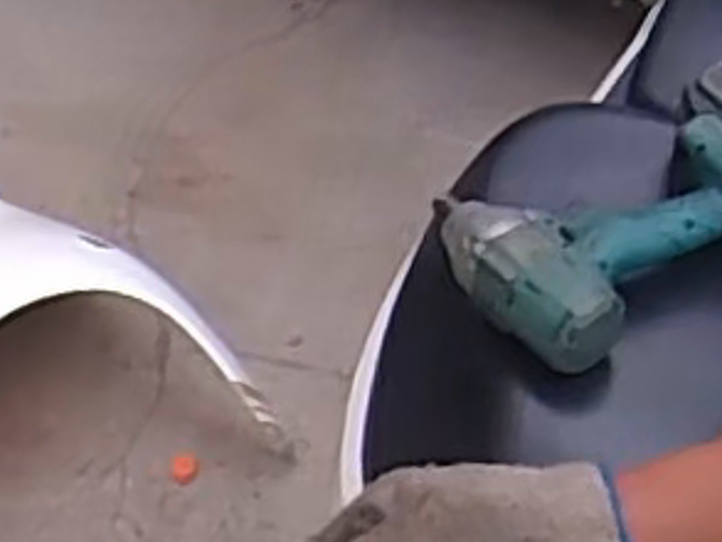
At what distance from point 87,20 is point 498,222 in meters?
1.478

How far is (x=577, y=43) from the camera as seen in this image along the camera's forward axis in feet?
6.936

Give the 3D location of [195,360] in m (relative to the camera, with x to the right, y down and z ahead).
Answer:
(-0.190, 0.103, 1.717)

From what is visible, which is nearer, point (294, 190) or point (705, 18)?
point (705, 18)

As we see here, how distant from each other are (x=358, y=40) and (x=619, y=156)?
119.1cm

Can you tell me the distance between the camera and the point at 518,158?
3.343ft

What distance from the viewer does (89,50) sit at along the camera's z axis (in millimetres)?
2188

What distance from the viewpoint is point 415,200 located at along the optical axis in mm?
1965

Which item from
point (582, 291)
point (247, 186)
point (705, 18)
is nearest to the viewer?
point (582, 291)

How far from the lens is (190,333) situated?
5.435ft

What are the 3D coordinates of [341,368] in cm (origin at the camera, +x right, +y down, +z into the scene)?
(-2.4, 11.6, 178.6)

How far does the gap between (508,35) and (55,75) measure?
0.657m

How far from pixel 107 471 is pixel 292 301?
0.316 meters

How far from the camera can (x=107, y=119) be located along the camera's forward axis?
2.001 m

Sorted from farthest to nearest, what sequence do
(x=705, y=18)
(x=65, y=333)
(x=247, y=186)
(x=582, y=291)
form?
(x=247, y=186) > (x=65, y=333) > (x=705, y=18) > (x=582, y=291)

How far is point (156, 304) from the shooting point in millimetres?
1637

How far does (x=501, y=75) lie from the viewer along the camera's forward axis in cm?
212.1

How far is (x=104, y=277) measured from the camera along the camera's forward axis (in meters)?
1.634

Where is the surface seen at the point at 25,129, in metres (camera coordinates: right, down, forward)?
(-0.456, -0.193, 2.005)

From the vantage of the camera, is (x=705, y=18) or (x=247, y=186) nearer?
(x=705, y=18)

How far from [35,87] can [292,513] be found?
30.12 inches

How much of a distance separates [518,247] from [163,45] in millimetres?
1459
